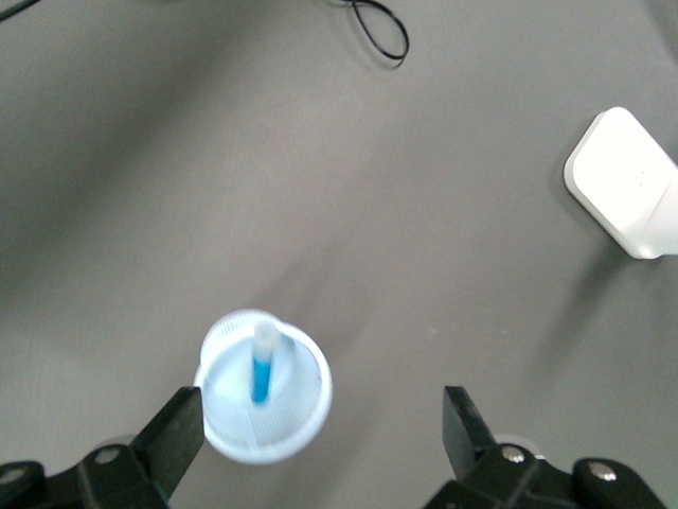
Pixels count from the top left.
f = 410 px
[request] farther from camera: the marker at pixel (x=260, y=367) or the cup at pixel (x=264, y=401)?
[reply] The cup
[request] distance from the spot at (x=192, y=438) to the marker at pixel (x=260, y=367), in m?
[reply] Approx. 0.164 m
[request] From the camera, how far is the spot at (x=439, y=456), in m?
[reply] Approx. 0.417 m
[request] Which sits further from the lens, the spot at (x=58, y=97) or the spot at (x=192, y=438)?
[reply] The spot at (x=58, y=97)
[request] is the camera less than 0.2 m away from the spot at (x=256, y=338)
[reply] No
